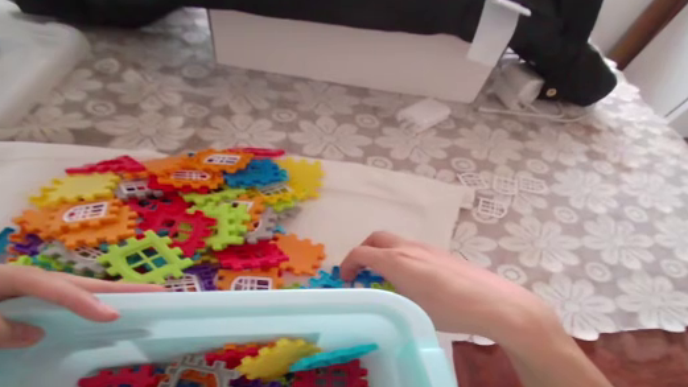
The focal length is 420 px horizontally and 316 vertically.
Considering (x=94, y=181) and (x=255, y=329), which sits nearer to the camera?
(x=255, y=329)

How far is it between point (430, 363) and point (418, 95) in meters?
0.51

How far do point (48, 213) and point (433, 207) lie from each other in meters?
0.34

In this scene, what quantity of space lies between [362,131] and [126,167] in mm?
275

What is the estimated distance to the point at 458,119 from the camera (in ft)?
1.94

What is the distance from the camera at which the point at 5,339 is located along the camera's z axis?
183mm

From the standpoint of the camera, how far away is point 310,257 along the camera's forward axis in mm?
375

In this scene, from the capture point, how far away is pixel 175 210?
1.168ft

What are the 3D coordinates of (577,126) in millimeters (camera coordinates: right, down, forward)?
(332, -119, 640)

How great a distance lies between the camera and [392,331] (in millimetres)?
240

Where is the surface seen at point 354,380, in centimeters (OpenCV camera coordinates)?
(0.8, 17.7, 26.8)

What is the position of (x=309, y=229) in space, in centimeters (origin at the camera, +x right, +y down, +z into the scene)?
(-3.3, 4.7, 40.6)

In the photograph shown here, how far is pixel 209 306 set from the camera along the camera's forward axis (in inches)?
9.19

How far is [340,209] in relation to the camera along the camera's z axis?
1.417 ft

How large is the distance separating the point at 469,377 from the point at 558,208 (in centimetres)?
29.4

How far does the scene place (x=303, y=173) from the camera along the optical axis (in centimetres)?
44.3

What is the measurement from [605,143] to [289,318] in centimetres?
57.7

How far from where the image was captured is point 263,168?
422mm

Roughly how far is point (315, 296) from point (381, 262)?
7.7 centimetres
